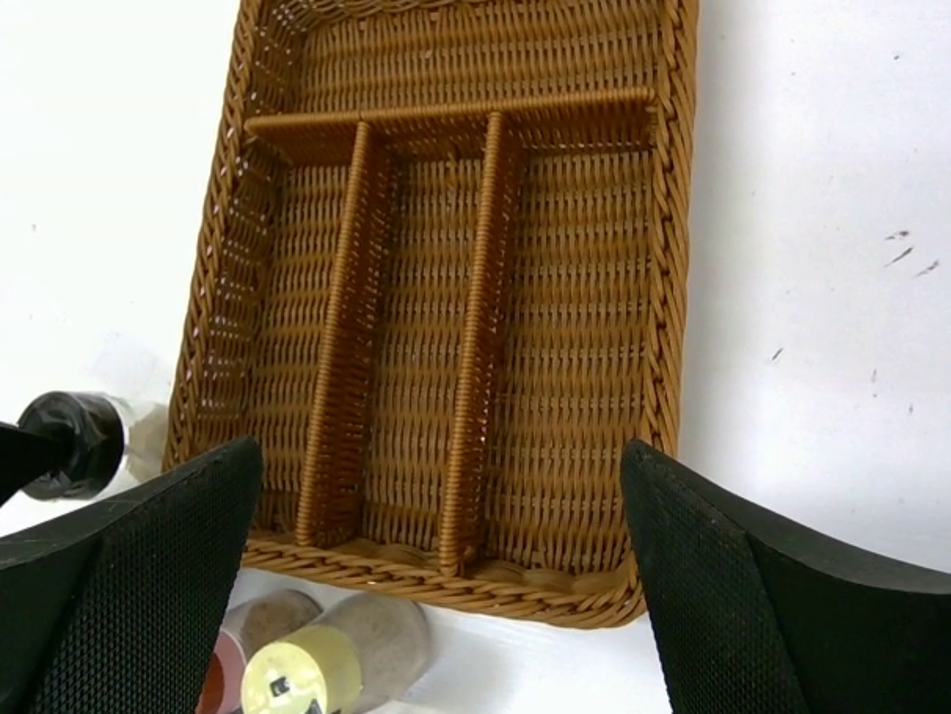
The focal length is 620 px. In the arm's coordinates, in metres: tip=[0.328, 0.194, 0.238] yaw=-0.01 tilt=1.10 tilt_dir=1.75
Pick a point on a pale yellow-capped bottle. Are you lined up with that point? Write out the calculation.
Pale yellow-capped bottle: at (360, 655)
Going straight down, the gripper lands at: (583, 475)
Gap right in the image ≈ -0.103 m
Gap up in the image ≈ -0.089 m
Image right, in the arm's axes = (cos(yaw), sin(yaw)) = (cos(-0.01), sin(-0.01)) = (1.000, -0.010)
Image up, in the arm's axes = (-sin(yaw), cos(yaw)) = (0.010, 1.000)
Move = gap right * image right + gap up * image up = -0.103 * (1.000, -0.010) + (-0.089) * (0.010, 1.000) = (-0.104, -0.088) m
New position = tip + move = (0.328, 0.194) + (-0.104, -0.088) = (0.224, 0.106) m
Length of the move = sqrt((-0.104)^2 + (-0.088)^2) = 0.136 m
Lined up (within 0.02 m)? 0.136 >= 0.02, so no
